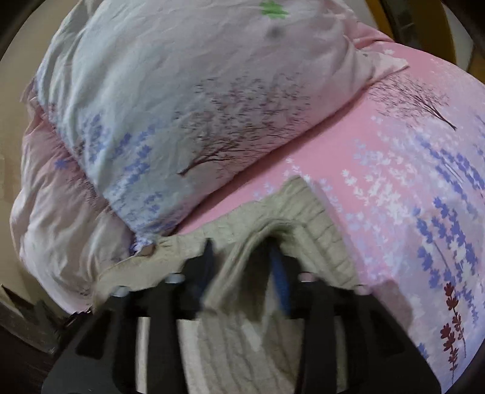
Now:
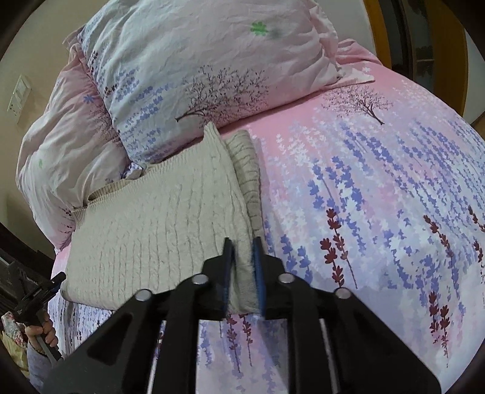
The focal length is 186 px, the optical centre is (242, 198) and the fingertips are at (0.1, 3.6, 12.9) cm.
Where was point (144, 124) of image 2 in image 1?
[136, 188]
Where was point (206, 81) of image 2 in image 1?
[213, 106]
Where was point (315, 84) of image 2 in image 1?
[356, 81]
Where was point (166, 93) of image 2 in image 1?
[153, 139]
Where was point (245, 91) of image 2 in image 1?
[278, 109]
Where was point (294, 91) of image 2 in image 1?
[338, 97]
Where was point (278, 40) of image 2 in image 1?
[304, 24]
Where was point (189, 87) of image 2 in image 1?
[188, 121]
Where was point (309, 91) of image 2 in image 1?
[352, 92]
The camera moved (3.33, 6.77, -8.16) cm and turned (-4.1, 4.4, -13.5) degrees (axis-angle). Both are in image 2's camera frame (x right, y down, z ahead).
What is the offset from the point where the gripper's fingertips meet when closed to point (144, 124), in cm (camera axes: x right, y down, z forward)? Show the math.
In image 1: (136, 188)
Lens distortion: too large to triangulate
Estimated depth ≈ 25.3 cm
Right of the camera ≈ -15.6 cm
Down from the camera ≈ -11.9 cm
From the fingertips = (right, down, depth) - fingertips = (-15.6, -11.9, 25.3) - (0.1, 3.6, 12.9) = (-15.7, -15.5, 12.4) cm
Is that point where the fingertips would close? no
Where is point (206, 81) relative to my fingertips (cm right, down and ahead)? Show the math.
In image 1: (213, 106)
Lens distortion: too large to triangulate
Estimated depth ≈ 21.3 cm
Right of the camera ≈ -4.7 cm
Down from the camera ≈ -15.7 cm
From the fingertips = (right, down, depth) - fingertips = (-4.7, -15.7, 21.3) - (0.1, 3.6, 12.9) = (-4.8, -19.3, 8.4) cm
Is that point where the fingertips would close? no
